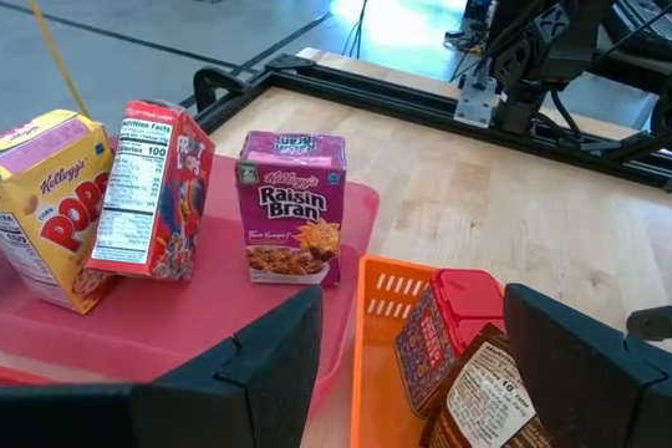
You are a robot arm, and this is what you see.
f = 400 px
Euclidean distance, fingertips → the red tray seen at (159, 321)? Use cm. Digits only. 26.2
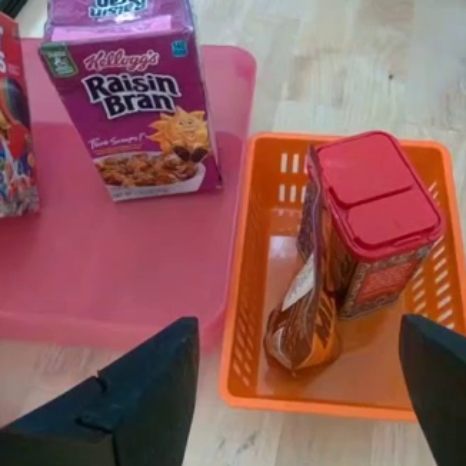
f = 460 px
Euclidean distance, fingertips → the orange tray seen at (356, 389)? Use cm. Digits only. 15.7
